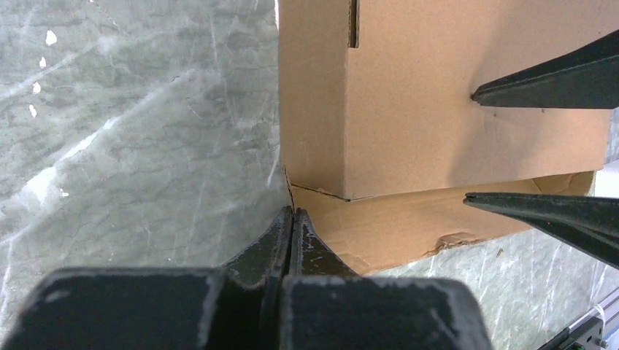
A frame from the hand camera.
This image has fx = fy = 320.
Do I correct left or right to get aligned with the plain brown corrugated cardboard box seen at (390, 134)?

right

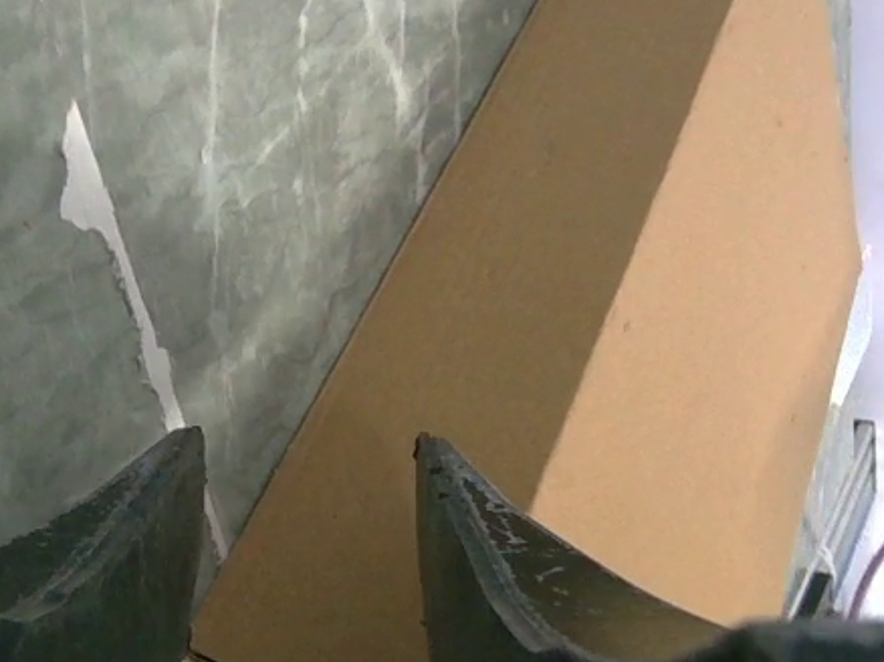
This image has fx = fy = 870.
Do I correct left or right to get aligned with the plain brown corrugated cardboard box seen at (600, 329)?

right

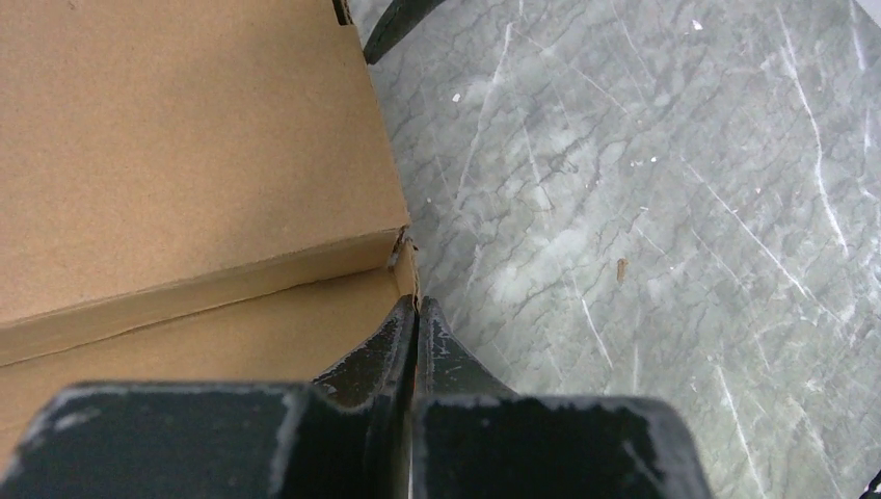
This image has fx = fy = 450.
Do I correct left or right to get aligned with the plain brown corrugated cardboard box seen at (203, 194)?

left

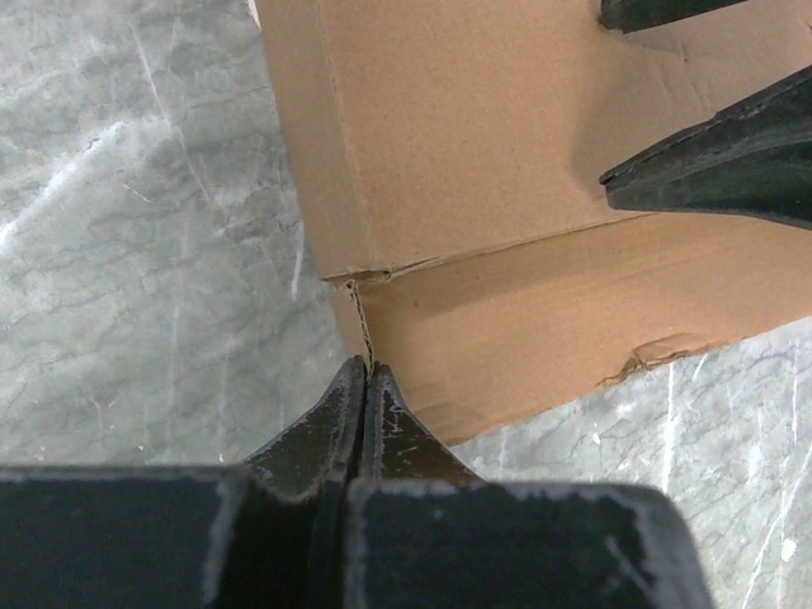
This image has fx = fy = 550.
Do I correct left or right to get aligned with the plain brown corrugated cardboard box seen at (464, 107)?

right

